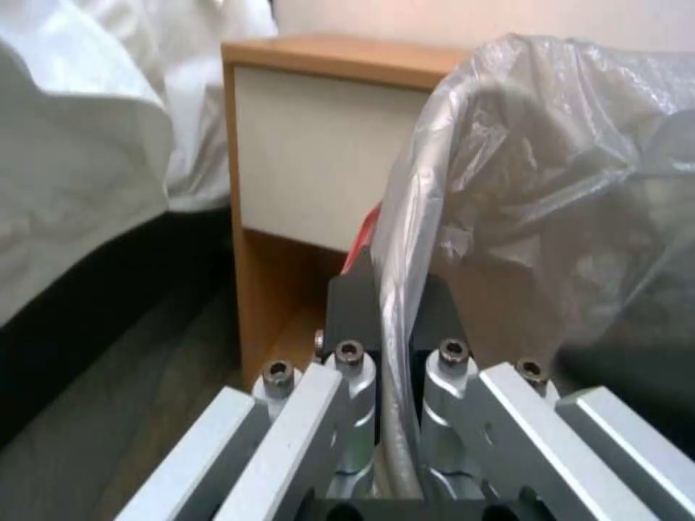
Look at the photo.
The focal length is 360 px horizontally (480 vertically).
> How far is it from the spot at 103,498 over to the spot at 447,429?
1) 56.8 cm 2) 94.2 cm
1
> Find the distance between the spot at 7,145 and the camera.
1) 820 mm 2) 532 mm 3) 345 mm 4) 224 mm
4
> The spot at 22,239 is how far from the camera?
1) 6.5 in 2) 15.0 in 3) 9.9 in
3
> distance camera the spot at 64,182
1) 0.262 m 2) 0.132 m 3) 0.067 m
1
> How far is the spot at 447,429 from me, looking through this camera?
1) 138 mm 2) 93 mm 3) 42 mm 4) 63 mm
2
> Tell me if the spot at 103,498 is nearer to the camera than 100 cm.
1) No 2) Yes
2
